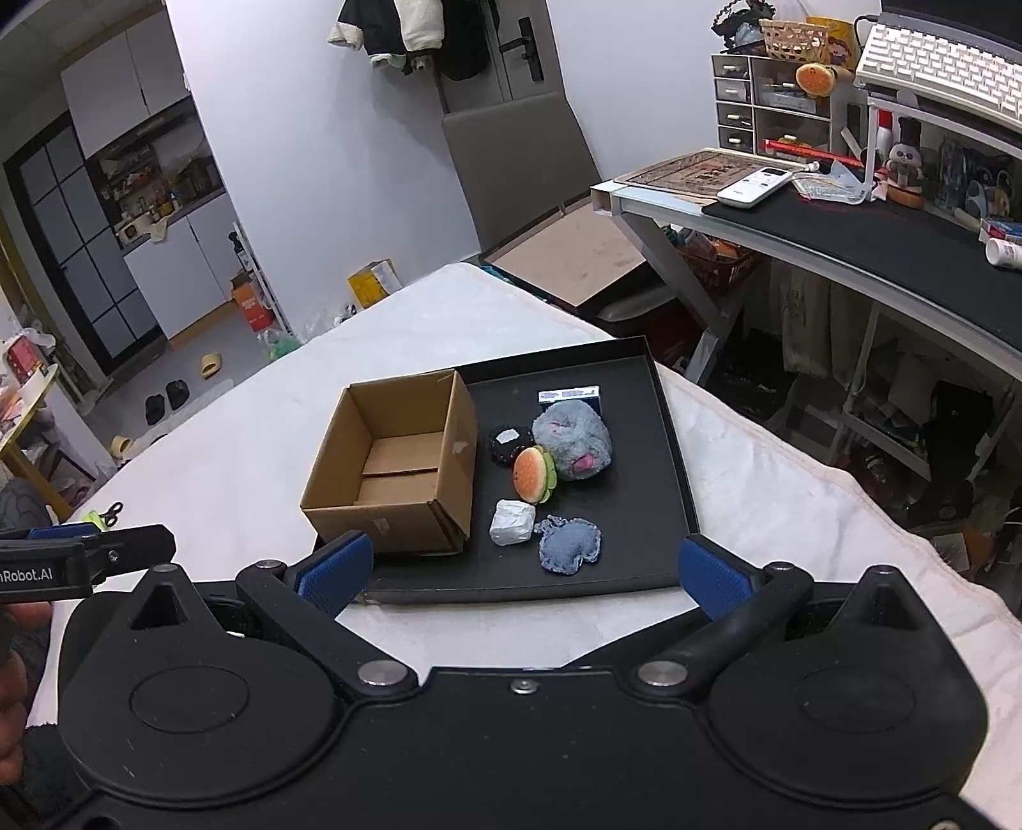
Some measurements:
In the sentence 'the grey-blue plush toy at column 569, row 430 is ___ than the cardboard box at column 395, row 462', which word makes the sentence true, bigger or smaller? smaller
Would the grey-blue plush toy take up less room on the table than the cardboard box at column 395, row 462? yes
